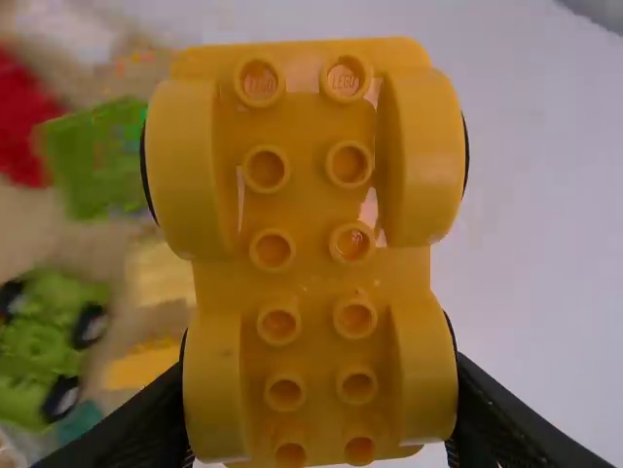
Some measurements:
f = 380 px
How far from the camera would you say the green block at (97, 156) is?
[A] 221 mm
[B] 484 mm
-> A
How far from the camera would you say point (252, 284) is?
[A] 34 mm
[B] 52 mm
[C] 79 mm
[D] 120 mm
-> C
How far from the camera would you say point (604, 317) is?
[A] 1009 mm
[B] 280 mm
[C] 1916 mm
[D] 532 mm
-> B
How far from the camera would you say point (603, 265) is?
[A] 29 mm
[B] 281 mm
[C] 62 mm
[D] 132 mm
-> B
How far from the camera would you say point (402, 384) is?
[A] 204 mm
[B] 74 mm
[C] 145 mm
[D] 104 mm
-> B
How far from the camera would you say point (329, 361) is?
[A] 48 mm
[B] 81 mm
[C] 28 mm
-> B
